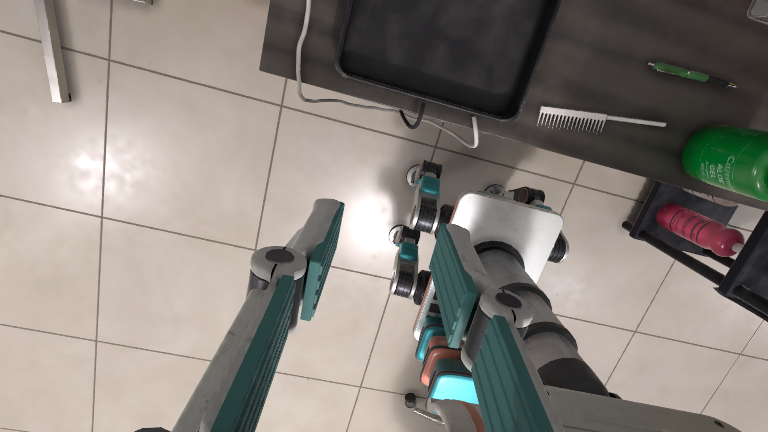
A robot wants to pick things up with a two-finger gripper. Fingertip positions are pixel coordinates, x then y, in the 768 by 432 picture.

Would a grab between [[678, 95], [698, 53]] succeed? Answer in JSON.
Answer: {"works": true}

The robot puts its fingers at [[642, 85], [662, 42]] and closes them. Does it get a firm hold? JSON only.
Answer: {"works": false, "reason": "off_balance"}

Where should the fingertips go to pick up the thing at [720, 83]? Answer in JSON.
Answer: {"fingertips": [[686, 87], [697, 62]]}

